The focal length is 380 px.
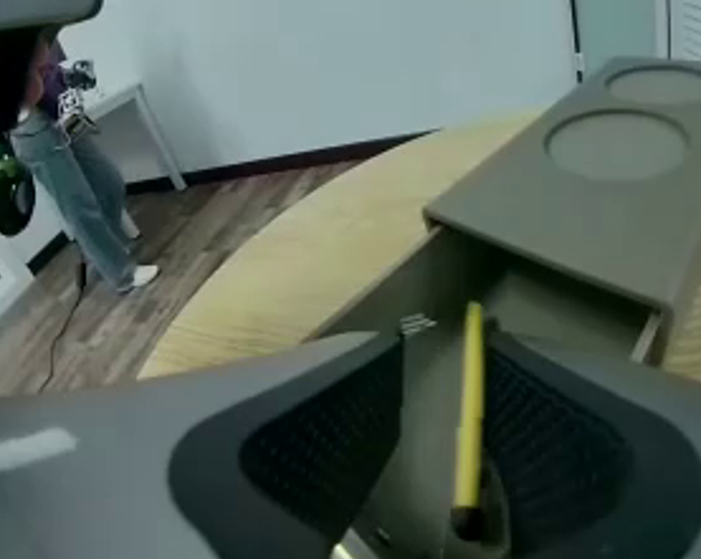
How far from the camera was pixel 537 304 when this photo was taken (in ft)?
0.633

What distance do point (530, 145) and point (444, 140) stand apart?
0.200 meters

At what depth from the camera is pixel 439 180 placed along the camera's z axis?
32.5 cm

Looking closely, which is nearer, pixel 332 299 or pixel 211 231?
pixel 332 299

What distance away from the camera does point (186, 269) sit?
182.3 centimetres

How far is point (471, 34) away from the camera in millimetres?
1359

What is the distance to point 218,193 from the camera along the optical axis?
2312 mm

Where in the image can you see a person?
[62,153]

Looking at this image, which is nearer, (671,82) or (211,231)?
(671,82)

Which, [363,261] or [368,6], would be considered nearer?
[363,261]

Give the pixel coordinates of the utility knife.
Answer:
(469,418)

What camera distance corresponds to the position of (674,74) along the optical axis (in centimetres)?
18.6

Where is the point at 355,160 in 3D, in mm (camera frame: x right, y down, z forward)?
(13, -641, 2044)

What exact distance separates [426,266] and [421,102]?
1.736m

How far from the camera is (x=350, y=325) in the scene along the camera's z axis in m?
0.183

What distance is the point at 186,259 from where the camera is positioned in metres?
1.881

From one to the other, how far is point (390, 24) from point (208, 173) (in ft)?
5.123

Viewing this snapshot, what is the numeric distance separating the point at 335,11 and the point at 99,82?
6.005 feet

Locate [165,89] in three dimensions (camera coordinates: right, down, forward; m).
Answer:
(-1.185, -1.062, 2.111)
